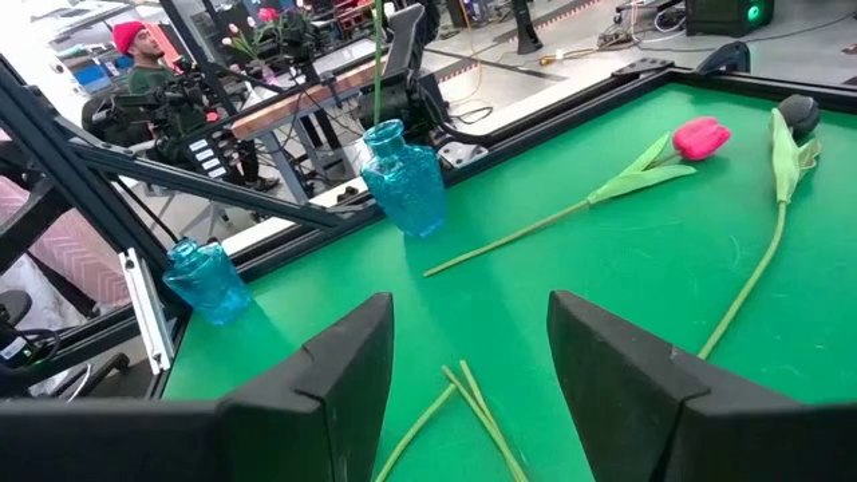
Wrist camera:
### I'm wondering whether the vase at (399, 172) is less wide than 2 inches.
no

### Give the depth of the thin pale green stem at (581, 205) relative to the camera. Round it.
17 inches

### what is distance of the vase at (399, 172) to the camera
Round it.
18 inches

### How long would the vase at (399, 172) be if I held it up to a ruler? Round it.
5 inches

